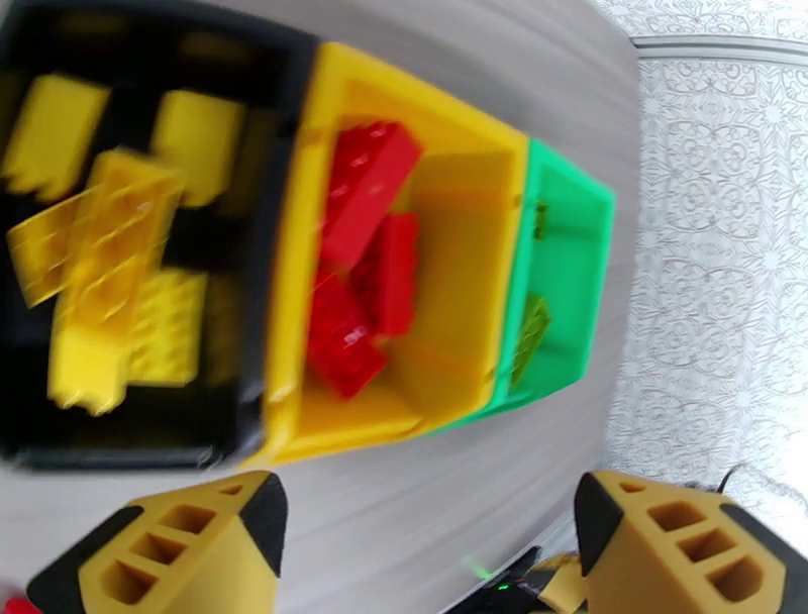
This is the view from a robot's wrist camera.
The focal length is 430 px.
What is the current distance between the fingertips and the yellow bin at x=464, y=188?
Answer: Approx. 169 mm
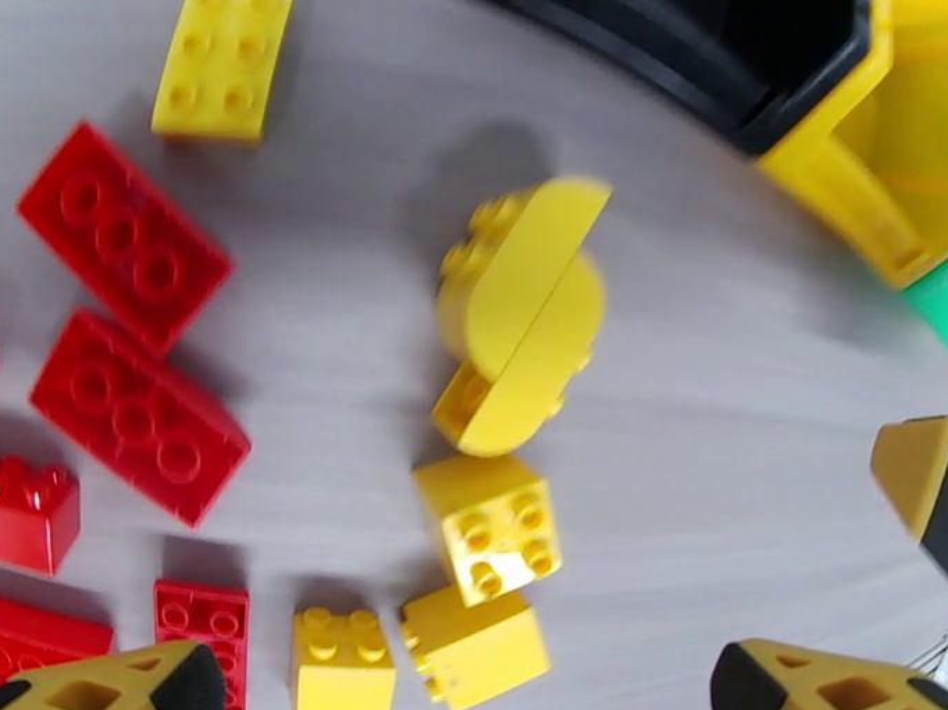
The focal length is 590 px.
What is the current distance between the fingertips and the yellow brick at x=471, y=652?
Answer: Approx. 94 mm
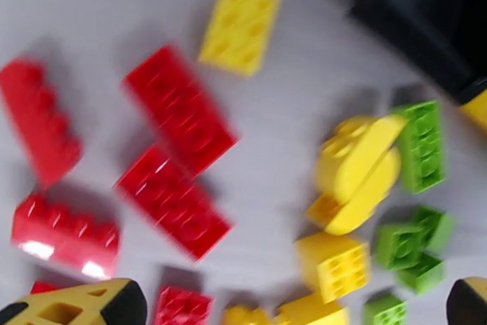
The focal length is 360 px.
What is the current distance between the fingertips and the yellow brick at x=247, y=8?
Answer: Approx. 158 mm
